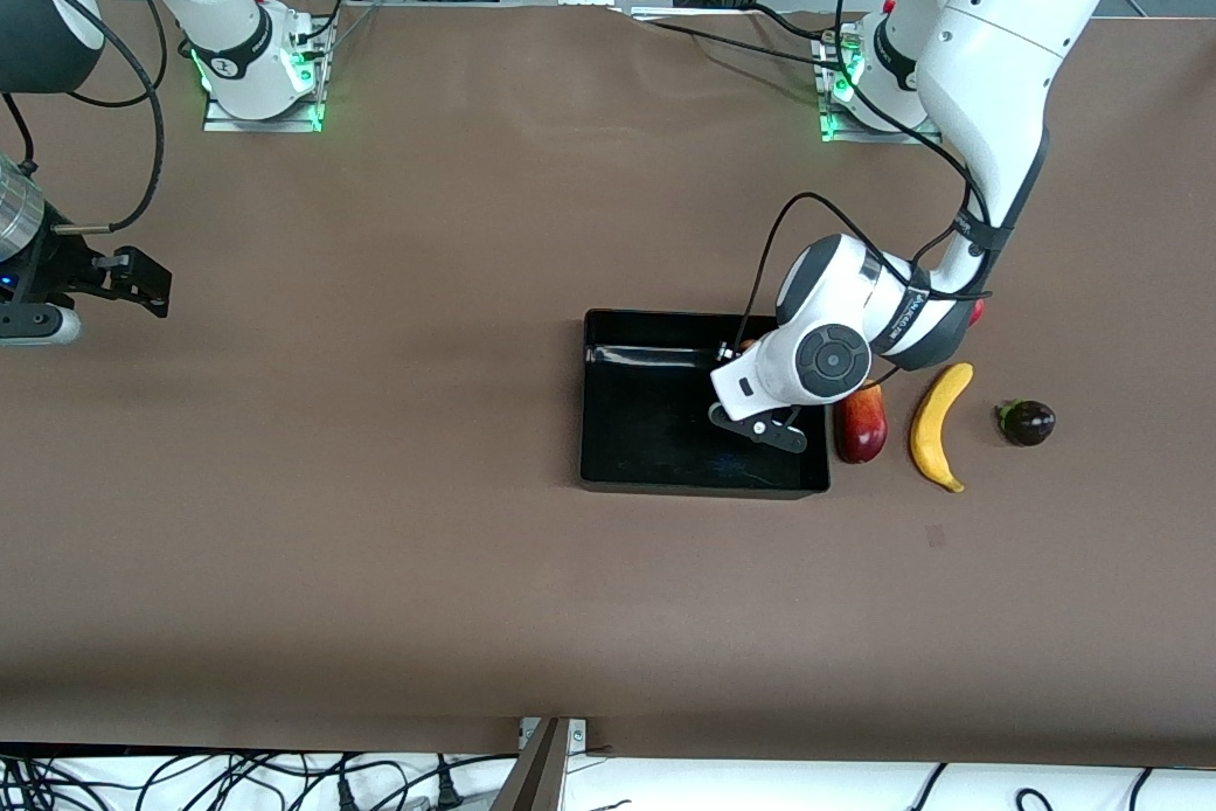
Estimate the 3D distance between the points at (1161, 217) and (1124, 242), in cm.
8.4
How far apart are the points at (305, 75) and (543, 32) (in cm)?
40.8
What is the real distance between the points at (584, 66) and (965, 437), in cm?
84.2
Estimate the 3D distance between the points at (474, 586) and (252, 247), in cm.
63.1
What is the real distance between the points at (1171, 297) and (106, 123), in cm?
171.1
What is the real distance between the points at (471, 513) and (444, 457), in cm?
8.9
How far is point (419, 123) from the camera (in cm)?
126.4
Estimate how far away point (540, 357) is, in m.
1.130
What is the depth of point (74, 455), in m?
1.083
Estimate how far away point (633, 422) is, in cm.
109.5
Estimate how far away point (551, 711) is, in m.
0.965
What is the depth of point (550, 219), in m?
1.207
